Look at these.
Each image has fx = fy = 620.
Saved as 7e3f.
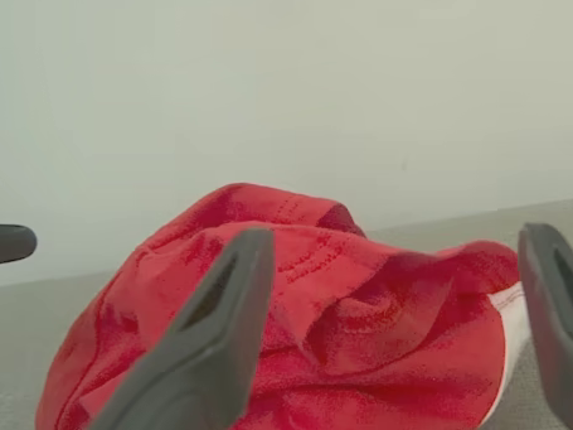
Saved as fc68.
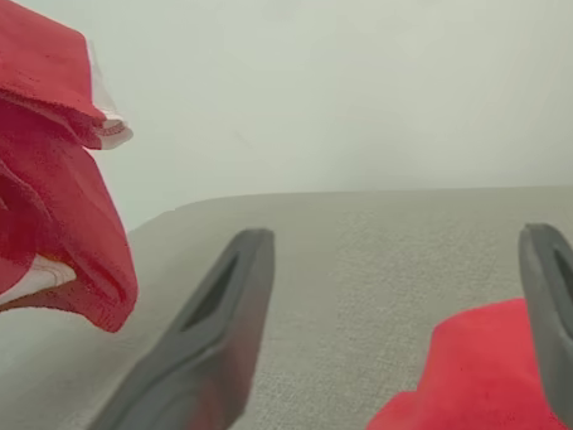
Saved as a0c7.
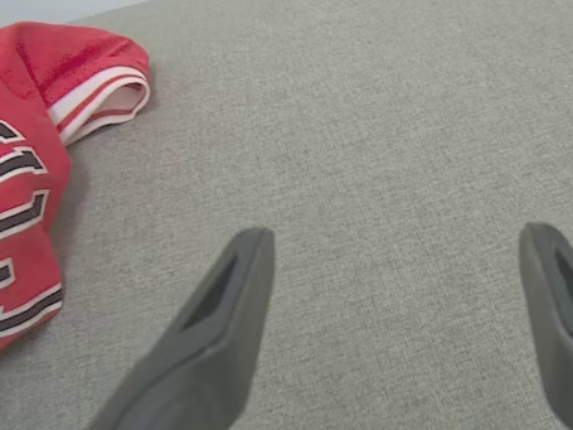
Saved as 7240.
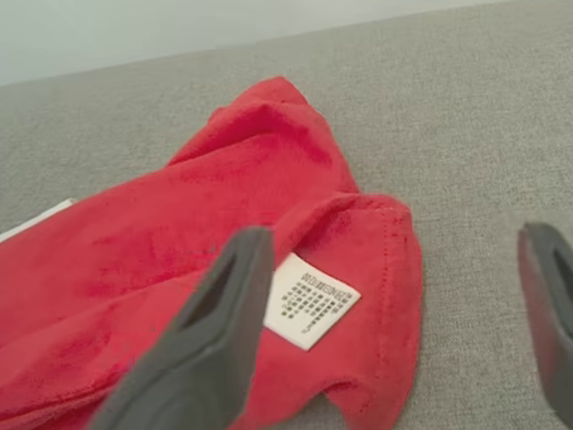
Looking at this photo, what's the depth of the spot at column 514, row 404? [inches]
7.5
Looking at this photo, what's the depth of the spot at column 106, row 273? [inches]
10.0
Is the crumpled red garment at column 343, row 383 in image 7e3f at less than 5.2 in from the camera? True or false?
False
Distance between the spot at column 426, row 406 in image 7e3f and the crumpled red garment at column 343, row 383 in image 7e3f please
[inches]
1.2
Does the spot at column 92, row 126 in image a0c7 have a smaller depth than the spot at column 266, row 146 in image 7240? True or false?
False
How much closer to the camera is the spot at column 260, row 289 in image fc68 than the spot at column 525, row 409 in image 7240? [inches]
3.4
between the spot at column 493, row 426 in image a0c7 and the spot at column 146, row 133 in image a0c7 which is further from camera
spot at column 146, row 133 in image a0c7
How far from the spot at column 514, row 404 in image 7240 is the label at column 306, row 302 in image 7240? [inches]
3.0
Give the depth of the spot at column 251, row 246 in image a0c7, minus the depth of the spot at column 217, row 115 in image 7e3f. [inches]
-24.8
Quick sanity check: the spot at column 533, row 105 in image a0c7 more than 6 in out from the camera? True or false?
True
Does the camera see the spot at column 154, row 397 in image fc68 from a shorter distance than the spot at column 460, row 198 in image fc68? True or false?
True
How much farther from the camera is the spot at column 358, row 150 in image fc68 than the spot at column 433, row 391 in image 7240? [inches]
23.0
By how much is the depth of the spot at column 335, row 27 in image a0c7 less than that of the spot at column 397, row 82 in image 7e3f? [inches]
11.0
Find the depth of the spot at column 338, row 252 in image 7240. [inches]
8.6
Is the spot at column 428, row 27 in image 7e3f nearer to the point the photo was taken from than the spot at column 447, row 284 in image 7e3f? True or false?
False
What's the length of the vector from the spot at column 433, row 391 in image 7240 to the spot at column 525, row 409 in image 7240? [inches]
1.2
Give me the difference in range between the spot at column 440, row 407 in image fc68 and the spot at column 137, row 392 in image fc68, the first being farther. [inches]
3.8
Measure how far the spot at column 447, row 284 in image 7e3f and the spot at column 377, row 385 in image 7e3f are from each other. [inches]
1.8
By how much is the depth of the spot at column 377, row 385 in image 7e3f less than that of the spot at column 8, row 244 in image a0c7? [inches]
1.7
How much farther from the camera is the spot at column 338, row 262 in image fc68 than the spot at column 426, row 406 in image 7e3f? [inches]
10.3
